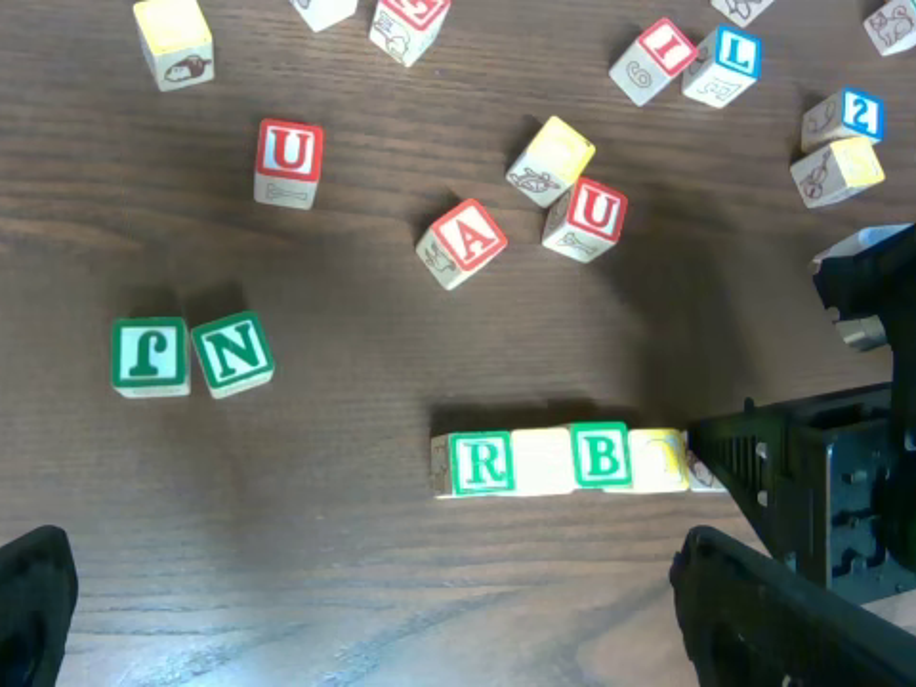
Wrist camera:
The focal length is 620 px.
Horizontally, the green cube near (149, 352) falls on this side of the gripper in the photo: left
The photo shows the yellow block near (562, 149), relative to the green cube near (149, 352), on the right.
